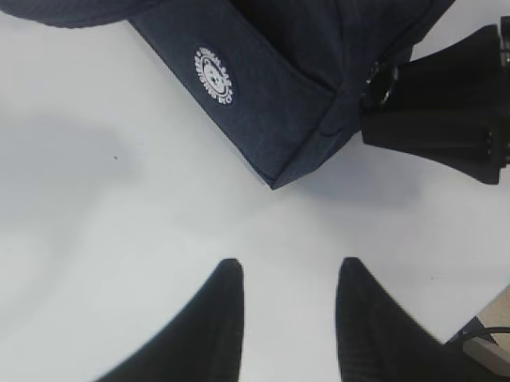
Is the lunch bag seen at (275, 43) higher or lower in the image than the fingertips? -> The lunch bag seen at (275, 43) is higher in the image.
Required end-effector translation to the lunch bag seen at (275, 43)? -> To get to the lunch bag seen at (275, 43): 0.3 inches left, 2.2 inches up and 4.0 inches forward.
